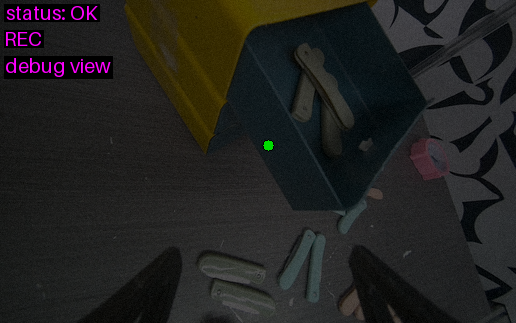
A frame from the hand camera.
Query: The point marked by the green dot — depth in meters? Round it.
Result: 0.14
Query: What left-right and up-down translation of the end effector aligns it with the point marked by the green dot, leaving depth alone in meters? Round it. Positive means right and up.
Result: +0.00, +0.03
